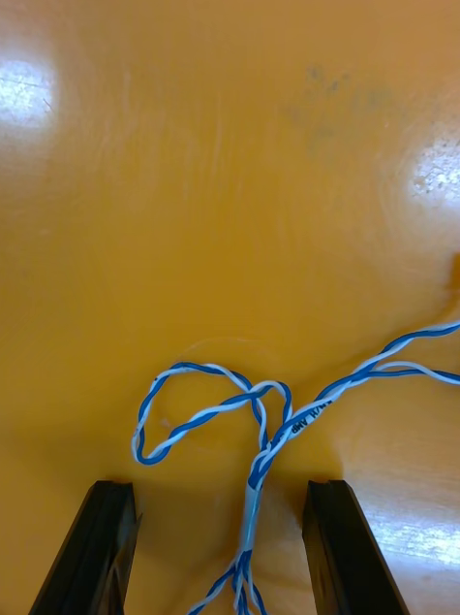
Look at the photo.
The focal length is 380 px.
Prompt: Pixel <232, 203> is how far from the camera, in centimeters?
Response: 8.3 centimeters.

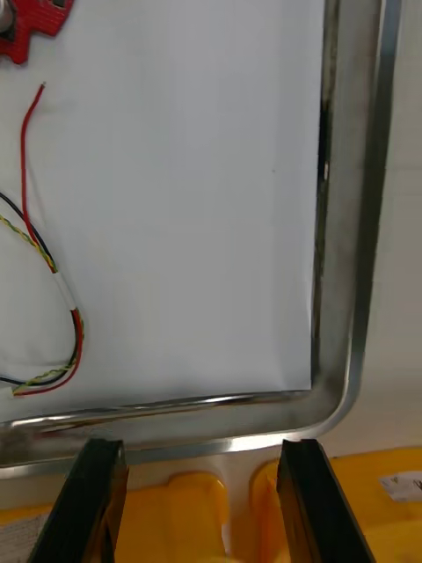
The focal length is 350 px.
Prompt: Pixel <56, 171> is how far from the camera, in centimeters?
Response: 17.9 centimeters.

